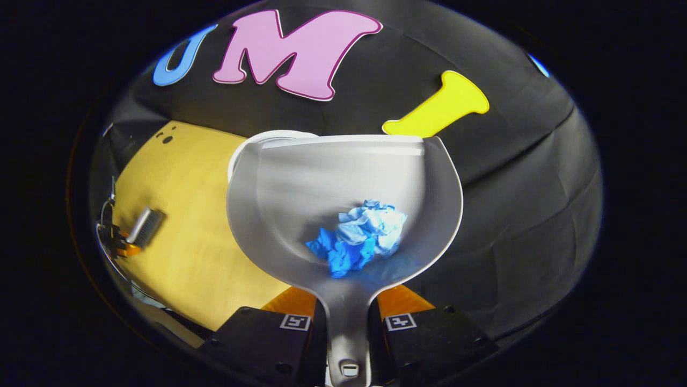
Input: How far is the point at (242, 163) from me, looking through this camera? Report lengths in mm.
Output: Around 150 millimetres.
Input: How far away does the point at (367, 70) sit from the point where this was shot? Report lengths in mm.
Output: Around 243 millimetres.
Input: Next: the point at (453, 210) or the point at (277, 213), which is closer to the camera?
Output: The point at (453, 210).
Input: How far are the point at (277, 213) and the point at (242, 169) from each other? Report lengths in mm.
Output: Around 64 millimetres.
Input: What's the camera's distance to the point at (242, 169)? Report lengths in mm.
Output: Around 151 millimetres.
Input: What's the camera depth reading for the point at (392, 218)? Report lengths in mm.
Output: Around 147 millimetres.
Input: From this vantage point, how far off is the point at (300, 258)? Report lengths in mm.
Output: Around 146 millimetres.
